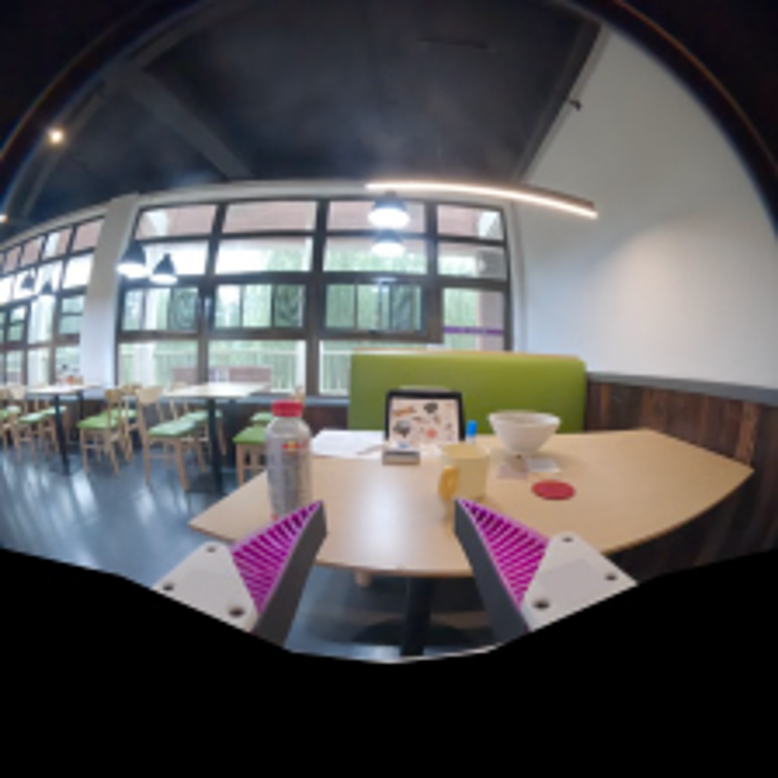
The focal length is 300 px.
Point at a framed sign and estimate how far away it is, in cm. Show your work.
Location: (421, 421)
Edges: (387, 416), (463, 416)
Span in pixels = 463 - 387 = 76 px
Real span ~ 25.2 cm
Distance from the camera = focal length * real span / span in pixels = 300 * 25.2 / 76 = 99.5 cm
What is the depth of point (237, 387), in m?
2.50
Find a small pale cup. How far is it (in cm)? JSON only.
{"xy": [470, 460], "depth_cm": 47.6}
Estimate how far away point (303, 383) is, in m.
3.34
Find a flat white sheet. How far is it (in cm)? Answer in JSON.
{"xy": [345, 446], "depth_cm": 86.3}
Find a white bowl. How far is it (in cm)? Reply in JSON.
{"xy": [526, 435], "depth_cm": 68.5}
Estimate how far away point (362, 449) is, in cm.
82.8
